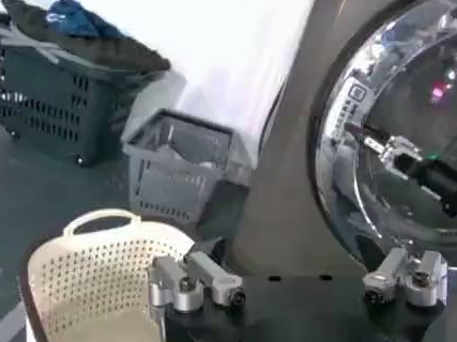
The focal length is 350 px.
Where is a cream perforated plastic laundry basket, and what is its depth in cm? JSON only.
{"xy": [82, 280], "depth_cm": 62.6}
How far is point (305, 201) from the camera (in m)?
0.655
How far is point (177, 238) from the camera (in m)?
0.680
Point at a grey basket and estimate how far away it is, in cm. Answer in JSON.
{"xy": [173, 187], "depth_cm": 95.7}
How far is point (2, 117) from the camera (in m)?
1.108
